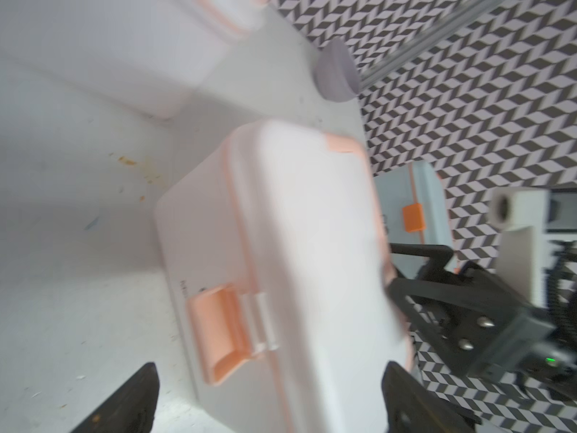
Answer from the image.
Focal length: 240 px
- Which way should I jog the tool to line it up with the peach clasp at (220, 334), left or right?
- left
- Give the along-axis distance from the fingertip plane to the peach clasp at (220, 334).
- ~36 mm
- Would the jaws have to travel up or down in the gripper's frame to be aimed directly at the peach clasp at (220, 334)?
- down
